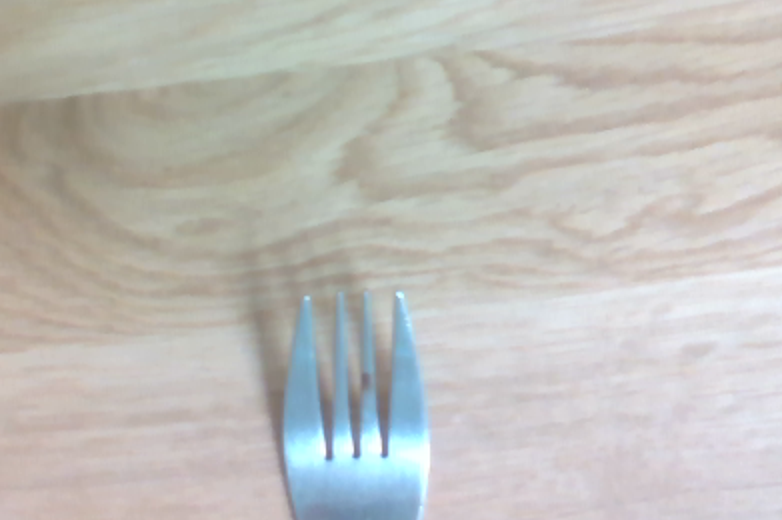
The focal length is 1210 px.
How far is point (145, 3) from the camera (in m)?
0.25
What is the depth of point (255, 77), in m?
0.25
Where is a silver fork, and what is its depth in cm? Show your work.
Position in the image: (357, 489)
Edges: (283, 435), (427, 435)
Apparent span = 427 - 283 = 144 px
True span ≈ 2.8 cm
Depth = focal length × true span / apparent span = 1210 × 2.8 / 144 = 23.5 cm
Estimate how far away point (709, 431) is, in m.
0.24
